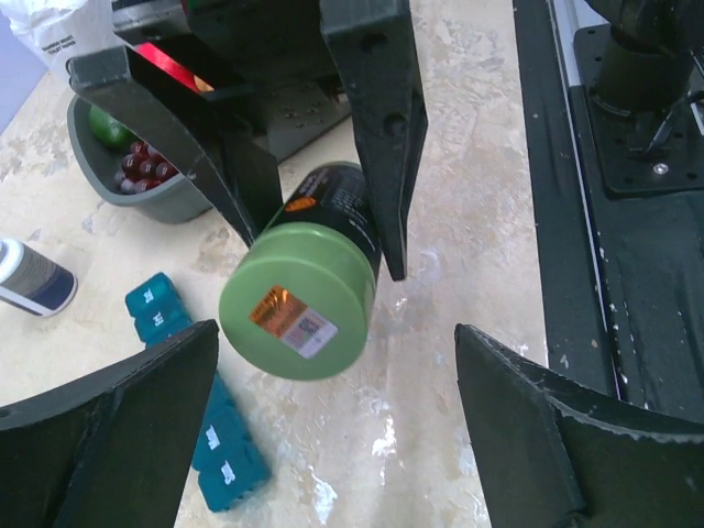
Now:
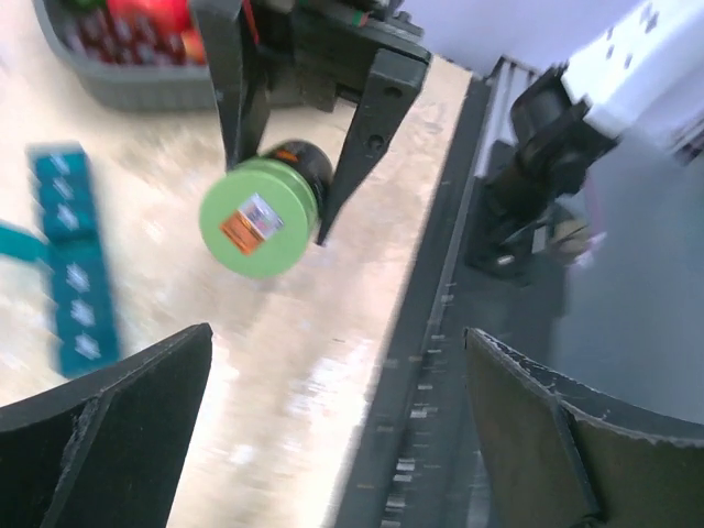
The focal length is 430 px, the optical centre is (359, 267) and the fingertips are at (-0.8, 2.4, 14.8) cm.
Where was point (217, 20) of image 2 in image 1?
[115, 88]
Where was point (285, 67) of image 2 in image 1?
[253, 97]
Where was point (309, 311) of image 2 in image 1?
[438, 340]
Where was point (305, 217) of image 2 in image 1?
[339, 279]
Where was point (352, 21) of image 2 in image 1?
out of view
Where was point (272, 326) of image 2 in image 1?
[404, 374]
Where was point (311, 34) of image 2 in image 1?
[235, 36]
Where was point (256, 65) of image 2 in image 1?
[216, 116]
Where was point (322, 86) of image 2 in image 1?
[304, 93]
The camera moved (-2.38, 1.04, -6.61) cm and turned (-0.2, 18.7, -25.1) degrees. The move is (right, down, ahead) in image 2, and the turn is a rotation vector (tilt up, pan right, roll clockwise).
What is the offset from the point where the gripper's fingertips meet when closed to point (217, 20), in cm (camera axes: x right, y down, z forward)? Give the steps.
Same point in image 1: (115, 88)
Lens distortion: small
With the camera's turn undone = (115, 88) rotated by (0.2, -18.7, 25.1) degrees = (25, -102)
Shift in x = 25 - 217 = -192 px
Pixels from centre = 25 - 359 = -334 px
Depth = (focal length * move right - pixels from centre * move ahead) / shift = (430 * (-2.38) - (-334) * (-6.61)) / (-192) = (-1023.4 - 2207.74) / (-192) = -3231.14 / (-192) = 16.8 cm
Right of the camera: about -5.6 cm
Down from the camera: about -9.8 cm
From the fingertips = (right, down, depth) - fingertips = (-5.6, -9.8, 16.8) - (-0.8, 2.4, 14.8) = (-4.8, -12.2, 2.0) cm
Between the fingers? no
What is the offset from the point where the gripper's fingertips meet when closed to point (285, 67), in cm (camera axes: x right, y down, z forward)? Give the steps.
Same point in image 1: (253, 97)
Lens distortion: small
With the camera's turn undone = (253, 97) rotated by (0.2, -18.7, 25.1) degrees = (189, 11)
Shift in x = 189 - 285 = -96 px
Pixels from centre = 189 - 359 = -170 px
Depth = (focal length * move right - pixels from centre * move ahead) / shift = (430 * (-2.38) - (-170) * (-6.61)) / (-96) = (-1023.4 - 1123.7) / (-96) = -2147.1 / (-96) = 22.4 cm
Right of the camera = (x - centre x) * depth / focal length = (285 - 359) * 22.4 / 430 = -3.9 cm
Down from the camera = (y - centre y) * depth / focal length = (67 - 267) * 22.4 / 430 = -10.4 cm
From the fingertips = (right, down, depth) - fingertips = (-3.9, -10.4, 22.4) - (-0.8, 2.4, 14.8) = (-3.1, -12.8, 7.6) cm
Between the fingers? no
